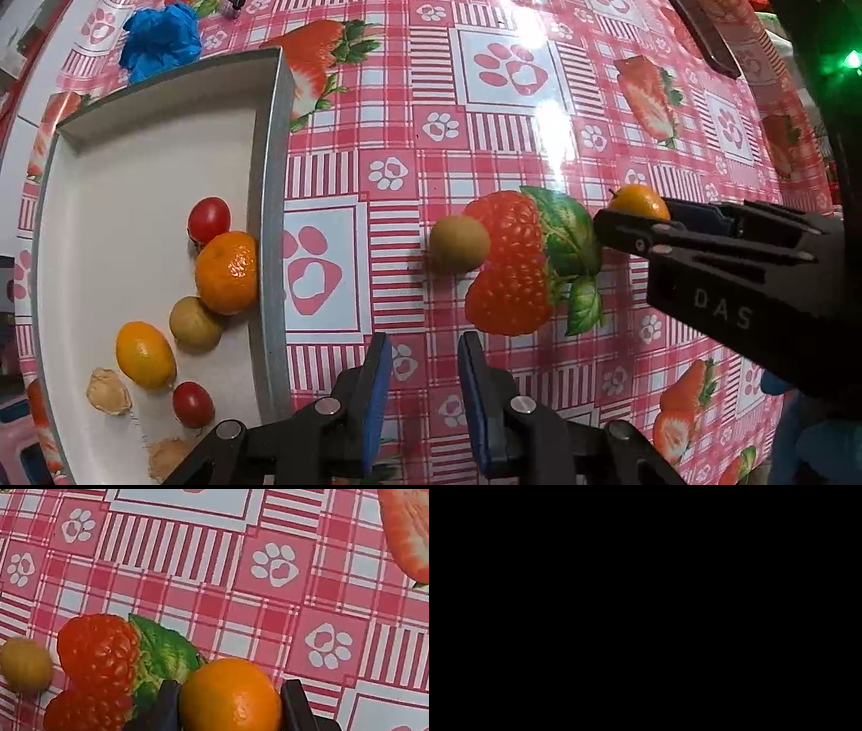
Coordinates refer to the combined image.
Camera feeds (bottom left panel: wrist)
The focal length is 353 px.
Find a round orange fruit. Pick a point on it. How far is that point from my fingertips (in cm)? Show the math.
Where the fingertips would meet: pixel (234, 696), depth ≈ 12.9 cm
Round orange fruit: pixel (228, 724), depth ≈ 10.1 cm
Ahead = object depth - fingertip depth = 10.1 - 12.9 = -2.8 cm
Right of the fingertips ≈ -0.2 cm
Down from the fingertips ≈ 0.0 cm
Straight-line distance = sqrt(ahead^2 + right^2 + down^2) = sqrt((-2.8)^2 + (-0.2)^2 + 0.0^2) = 2.8 cm
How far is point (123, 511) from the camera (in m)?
0.160
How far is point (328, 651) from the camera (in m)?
0.139
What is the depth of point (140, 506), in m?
0.159
